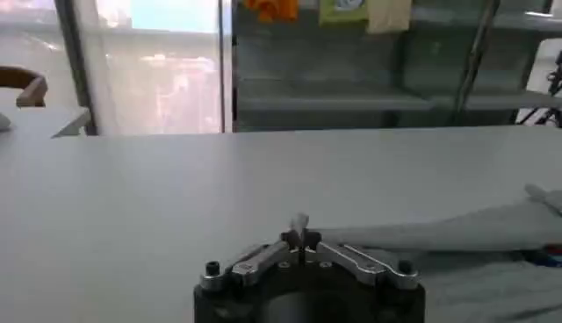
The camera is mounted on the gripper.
[INFO] the point at 348,82 camera range: 1515 mm
[INFO] closest to lens, the point at 260,107 or the point at 105,104: the point at 260,107
[INFO] larger camera distance the point at 358,187 or the point at 131,15: the point at 131,15
